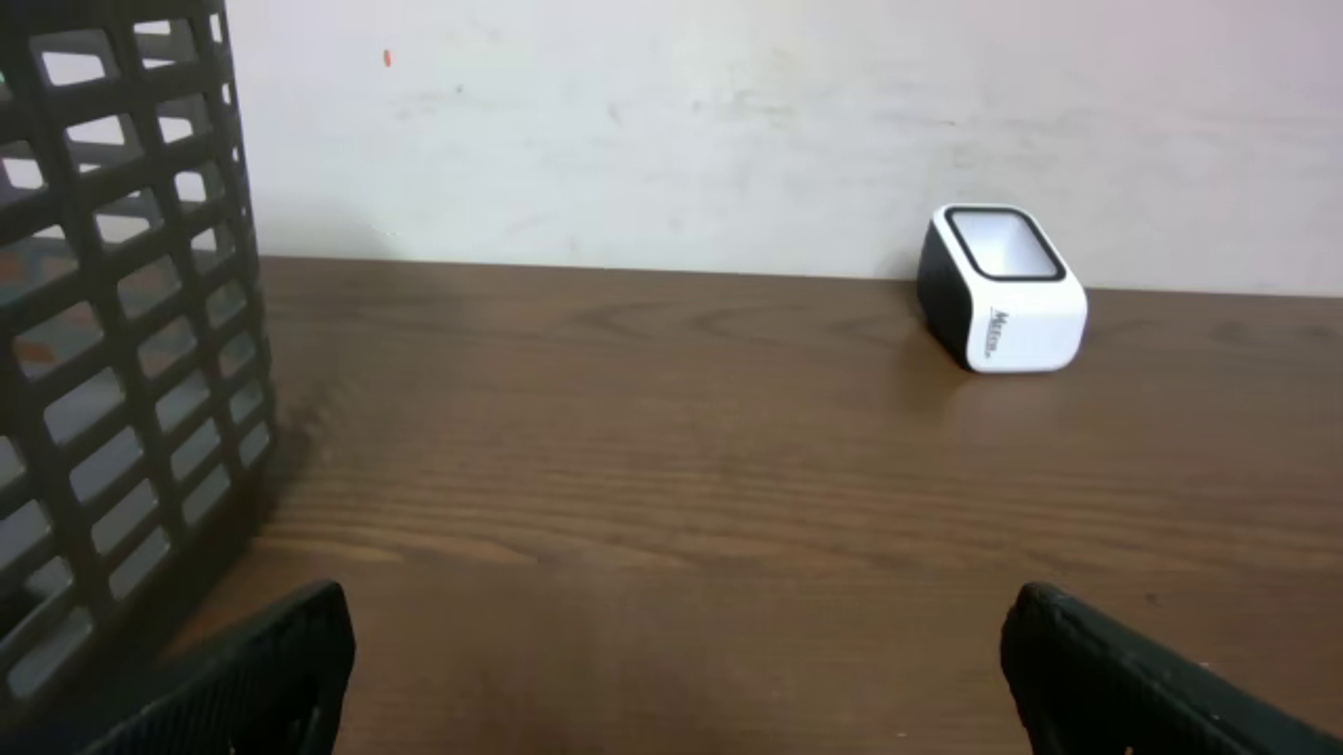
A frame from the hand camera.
Input: What's the grasp width for the scanner?
Output: 118 millimetres
Input: Work out how far the scanner is from the camera's viewpoint.
Output: 464 millimetres
